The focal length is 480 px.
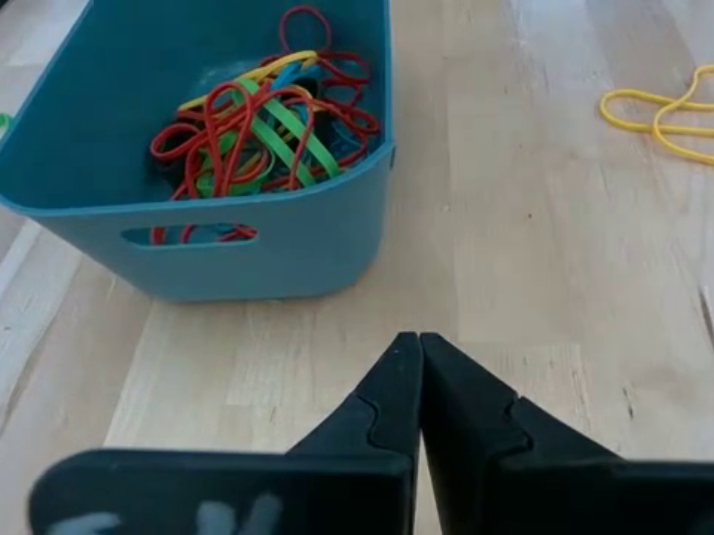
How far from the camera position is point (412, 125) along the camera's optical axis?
27.5 centimetres

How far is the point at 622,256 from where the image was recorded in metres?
0.210

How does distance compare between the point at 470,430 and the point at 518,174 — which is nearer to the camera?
the point at 470,430

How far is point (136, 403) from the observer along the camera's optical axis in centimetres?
19.9

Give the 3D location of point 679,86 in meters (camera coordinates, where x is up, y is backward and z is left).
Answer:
(0.101, -0.266, -0.180)

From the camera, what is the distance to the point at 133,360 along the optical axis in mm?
211

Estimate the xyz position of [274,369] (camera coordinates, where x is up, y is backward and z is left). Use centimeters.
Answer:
(-4.2, -20.0, 3.4)

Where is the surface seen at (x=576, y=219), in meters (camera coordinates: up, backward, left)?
(0.023, -0.224, -0.103)

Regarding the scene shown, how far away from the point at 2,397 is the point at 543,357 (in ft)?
0.755

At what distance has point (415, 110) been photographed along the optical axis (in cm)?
28.2

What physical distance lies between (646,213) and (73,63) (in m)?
0.267

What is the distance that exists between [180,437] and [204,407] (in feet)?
0.046

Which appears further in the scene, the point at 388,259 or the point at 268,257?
the point at 388,259

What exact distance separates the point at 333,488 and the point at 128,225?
0.147 metres

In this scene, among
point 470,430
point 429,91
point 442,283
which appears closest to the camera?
point 470,430

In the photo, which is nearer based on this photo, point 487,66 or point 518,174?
point 518,174

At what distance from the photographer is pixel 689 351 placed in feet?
0.599

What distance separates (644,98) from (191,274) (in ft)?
0.832

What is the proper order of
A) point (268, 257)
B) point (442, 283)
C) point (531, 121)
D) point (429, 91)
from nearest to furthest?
point (268, 257), point (442, 283), point (531, 121), point (429, 91)

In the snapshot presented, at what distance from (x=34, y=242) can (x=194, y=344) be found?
12.2 centimetres

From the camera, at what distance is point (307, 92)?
0.239 meters

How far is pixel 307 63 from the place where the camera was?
25.5 centimetres

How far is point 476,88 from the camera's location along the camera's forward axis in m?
0.286
